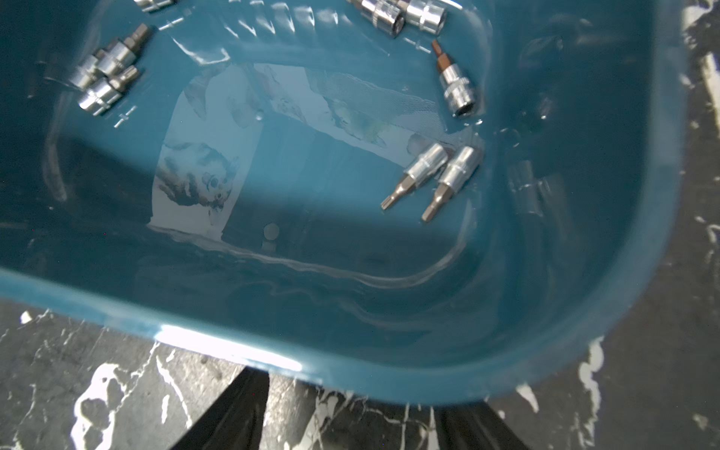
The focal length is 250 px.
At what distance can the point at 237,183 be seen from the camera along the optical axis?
4.94 inches

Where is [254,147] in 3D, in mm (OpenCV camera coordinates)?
(-48, -38, 127)

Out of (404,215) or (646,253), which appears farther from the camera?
(404,215)

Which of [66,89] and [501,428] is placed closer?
[501,428]

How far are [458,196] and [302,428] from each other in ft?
0.38

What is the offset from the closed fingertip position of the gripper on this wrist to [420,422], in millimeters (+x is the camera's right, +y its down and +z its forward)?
(29, 24, 9)

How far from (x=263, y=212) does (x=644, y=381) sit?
0.556 ft

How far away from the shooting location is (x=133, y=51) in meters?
0.14

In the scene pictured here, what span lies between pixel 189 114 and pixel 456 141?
5.38 inches

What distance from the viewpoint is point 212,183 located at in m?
0.13

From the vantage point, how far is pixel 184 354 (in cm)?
11.9

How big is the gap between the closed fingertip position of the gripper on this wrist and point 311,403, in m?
0.03

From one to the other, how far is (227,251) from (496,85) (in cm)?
14.1

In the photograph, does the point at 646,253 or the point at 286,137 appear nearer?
the point at 646,253

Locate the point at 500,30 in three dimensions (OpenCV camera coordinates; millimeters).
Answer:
(66, -81, 110)

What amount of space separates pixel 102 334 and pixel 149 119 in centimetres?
10.6

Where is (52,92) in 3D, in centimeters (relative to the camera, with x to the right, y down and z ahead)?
(-15.9, -6.8, 13.5)

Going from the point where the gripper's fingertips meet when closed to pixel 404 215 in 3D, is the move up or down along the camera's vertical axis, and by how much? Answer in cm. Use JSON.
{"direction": "up", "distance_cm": 5.6}

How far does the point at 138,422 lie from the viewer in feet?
0.38

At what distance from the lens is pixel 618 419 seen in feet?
0.32

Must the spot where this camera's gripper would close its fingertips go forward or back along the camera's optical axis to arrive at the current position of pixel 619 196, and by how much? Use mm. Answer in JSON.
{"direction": "back", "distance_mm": 46}

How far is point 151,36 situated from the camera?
0.472 ft

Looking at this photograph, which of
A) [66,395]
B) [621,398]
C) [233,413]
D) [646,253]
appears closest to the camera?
[646,253]

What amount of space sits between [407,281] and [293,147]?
81 millimetres

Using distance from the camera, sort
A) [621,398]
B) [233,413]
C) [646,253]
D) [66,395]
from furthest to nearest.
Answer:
[66,395], [621,398], [233,413], [646,253]

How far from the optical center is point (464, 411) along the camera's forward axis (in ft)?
0.26

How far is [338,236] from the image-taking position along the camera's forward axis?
0.12 metres
